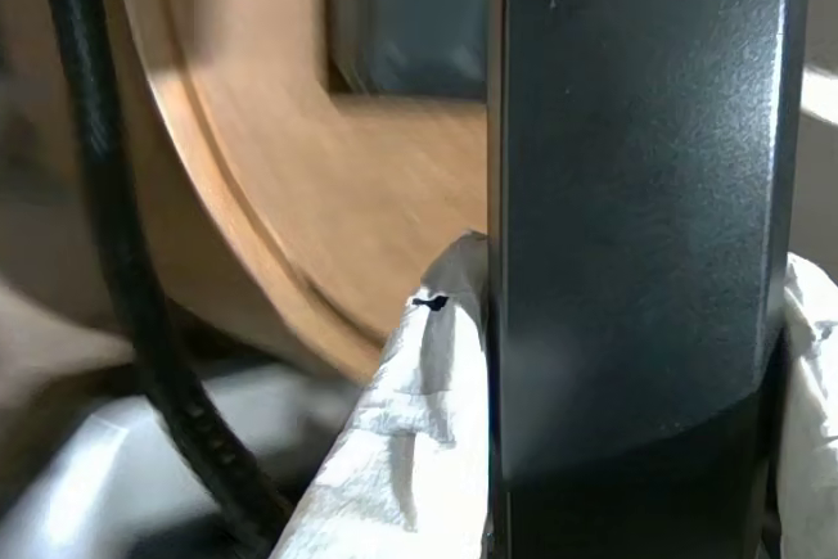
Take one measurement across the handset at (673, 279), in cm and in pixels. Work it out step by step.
True size ≈ 4.0 cm
Edges: (494, 271), (780, 284)
Apparent size = √((780 - 494)² + (284 - 271)²) = 286 px
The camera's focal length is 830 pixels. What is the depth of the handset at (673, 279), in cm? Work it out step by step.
Distance = focal length × true size / apparent size = 830 × 4.0 / 286 = 11.6 cm
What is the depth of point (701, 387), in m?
0.118
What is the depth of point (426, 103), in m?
0.322
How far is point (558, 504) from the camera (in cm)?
12.3
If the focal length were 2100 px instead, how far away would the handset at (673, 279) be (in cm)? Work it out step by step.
Distance = focal length × true size / apparent size = 2100 × 4.0 / 286 = 29.4 cm
